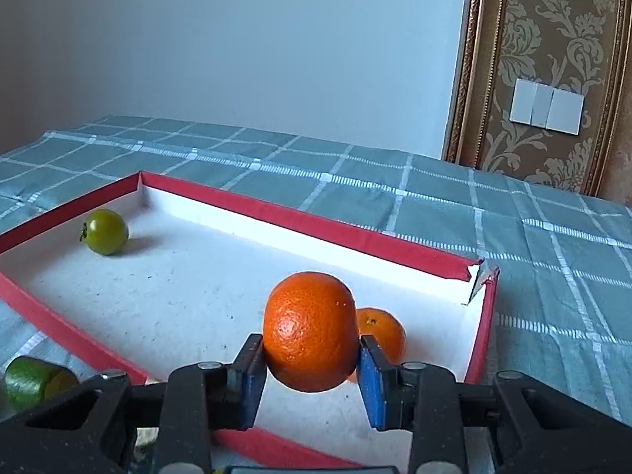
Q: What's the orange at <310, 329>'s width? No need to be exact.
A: 29 mm.
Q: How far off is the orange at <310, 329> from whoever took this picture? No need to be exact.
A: 128 mm.
